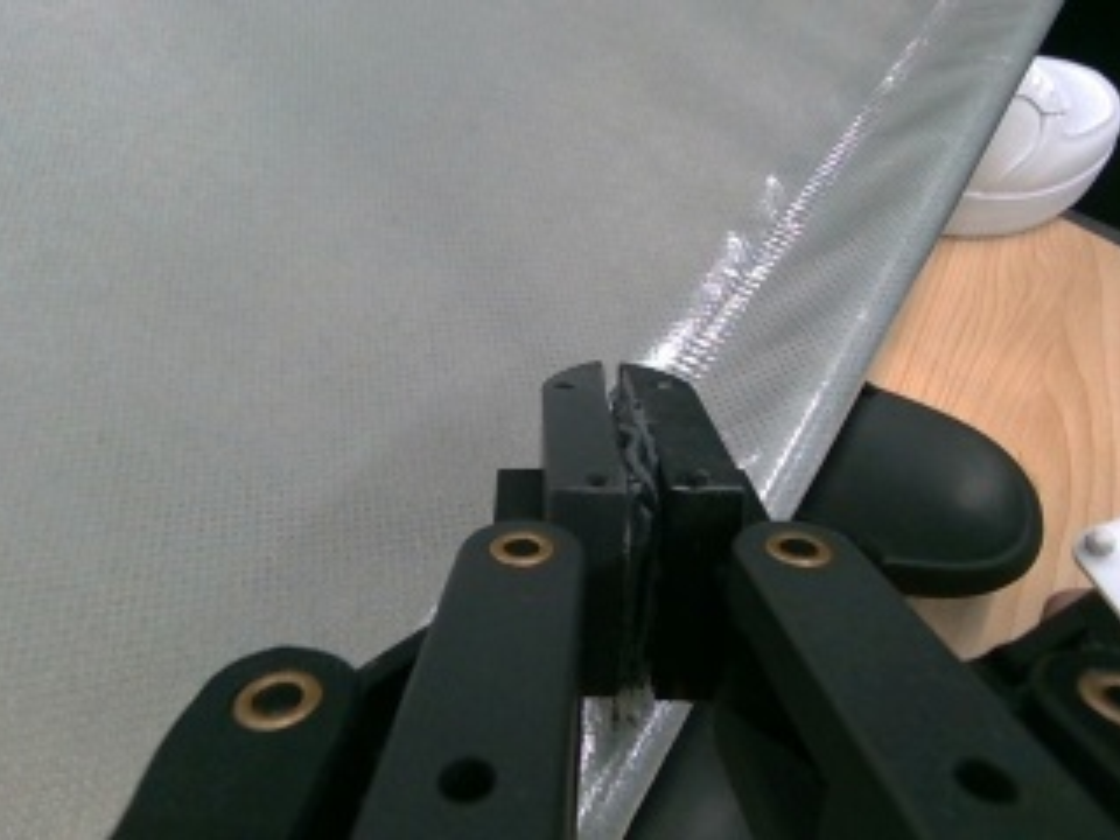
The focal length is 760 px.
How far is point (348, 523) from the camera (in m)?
0.159
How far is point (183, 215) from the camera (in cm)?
17.8
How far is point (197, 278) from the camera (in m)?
0.174
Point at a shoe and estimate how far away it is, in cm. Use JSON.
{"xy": [1048, 152], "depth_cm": 42.1}
